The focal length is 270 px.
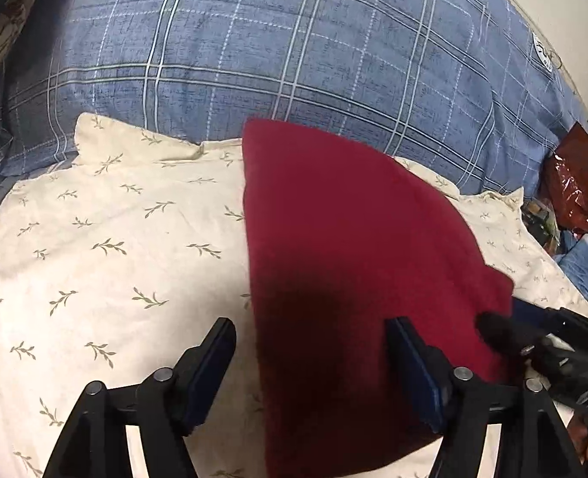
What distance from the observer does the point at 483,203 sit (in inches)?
14.76

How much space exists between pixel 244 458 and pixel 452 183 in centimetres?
42.4

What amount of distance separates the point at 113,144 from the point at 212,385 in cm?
26.0

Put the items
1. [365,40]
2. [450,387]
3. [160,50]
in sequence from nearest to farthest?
1. [450,387]
2. [160,50]
3. [365,40]

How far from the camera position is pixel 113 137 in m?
0.22

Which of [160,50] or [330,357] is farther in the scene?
[160,50]

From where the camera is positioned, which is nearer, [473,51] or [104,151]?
[104,151]

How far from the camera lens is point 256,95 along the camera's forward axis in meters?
0.26

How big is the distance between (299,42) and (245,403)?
0.32 meters

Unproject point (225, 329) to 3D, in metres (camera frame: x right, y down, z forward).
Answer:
(-0.029, 0.037, 0.103)

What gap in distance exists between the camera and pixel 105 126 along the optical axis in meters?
0.21

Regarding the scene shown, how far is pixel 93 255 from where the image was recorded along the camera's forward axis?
0.486 ft

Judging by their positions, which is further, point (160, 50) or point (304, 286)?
point (160, 50)

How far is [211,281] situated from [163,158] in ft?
0.53

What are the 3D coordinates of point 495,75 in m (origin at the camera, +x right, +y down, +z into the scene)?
(0.319, -0.274, 0.278)

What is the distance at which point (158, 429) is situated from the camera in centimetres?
4.8

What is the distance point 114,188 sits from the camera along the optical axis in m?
0.20

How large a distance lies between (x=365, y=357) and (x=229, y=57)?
29.0cm

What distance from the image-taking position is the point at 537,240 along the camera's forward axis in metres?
0.39

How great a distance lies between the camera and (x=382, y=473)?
9.6 cm

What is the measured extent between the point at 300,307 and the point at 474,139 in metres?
0.39

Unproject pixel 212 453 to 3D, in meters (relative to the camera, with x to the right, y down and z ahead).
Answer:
(-0.041, 0.099, 0.091)

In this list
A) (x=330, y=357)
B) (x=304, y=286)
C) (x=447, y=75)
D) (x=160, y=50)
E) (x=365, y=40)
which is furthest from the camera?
(x=447, y=75)
